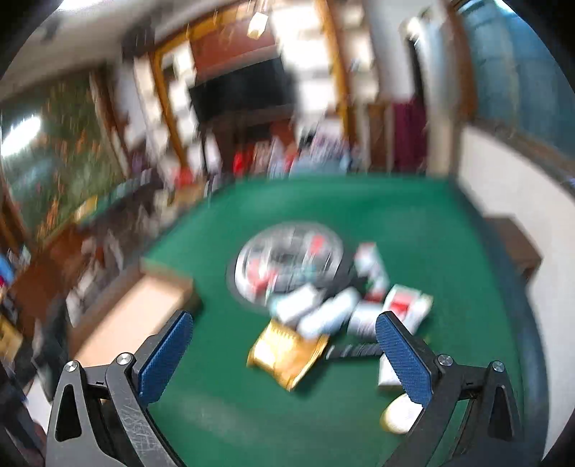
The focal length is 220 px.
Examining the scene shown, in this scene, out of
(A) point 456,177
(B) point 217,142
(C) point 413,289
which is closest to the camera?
(C) point 413,289

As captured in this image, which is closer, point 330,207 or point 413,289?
point 413,289

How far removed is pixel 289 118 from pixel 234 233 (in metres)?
2.019

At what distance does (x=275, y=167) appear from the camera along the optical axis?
1981mm

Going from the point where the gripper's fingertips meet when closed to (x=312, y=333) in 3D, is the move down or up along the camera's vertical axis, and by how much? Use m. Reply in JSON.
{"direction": "down", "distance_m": 0.066}

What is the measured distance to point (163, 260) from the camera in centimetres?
49.7

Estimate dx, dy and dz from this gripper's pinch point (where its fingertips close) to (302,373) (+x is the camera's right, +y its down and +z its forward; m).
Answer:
(0.019, 0.102, 0.088)

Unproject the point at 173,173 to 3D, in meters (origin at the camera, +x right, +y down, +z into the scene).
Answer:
(-1.570, -1.068, 2.719)

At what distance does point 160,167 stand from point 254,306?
3397mm

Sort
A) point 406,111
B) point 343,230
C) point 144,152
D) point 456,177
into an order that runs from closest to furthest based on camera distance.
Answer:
point 343,230 → point 406,111 → point 456,177 → point 144,152

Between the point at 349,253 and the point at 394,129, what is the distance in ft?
3.481

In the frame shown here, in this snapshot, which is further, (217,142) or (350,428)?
(217,142)

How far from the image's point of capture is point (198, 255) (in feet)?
1.590

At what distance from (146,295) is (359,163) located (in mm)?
2201

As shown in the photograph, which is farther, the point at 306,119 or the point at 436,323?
the point at 306,119

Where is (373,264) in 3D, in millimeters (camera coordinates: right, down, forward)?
(139, 25, 323)

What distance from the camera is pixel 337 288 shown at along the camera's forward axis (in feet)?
0.971

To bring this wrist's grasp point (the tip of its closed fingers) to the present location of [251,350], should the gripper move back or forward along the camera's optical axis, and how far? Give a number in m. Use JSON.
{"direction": "forward", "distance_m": 0.127}

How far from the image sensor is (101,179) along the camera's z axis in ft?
7.449

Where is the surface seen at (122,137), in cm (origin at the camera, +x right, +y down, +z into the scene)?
(-257.0, -177.4, 246.5)

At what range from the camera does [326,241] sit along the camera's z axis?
1.421 feet

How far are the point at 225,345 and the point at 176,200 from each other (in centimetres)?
288.3

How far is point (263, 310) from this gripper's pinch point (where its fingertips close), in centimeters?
20.9

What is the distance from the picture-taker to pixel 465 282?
0.274 metres

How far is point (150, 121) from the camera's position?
234.1 centimetres

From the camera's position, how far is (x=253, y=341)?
28.7 cm

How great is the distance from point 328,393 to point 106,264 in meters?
2.669
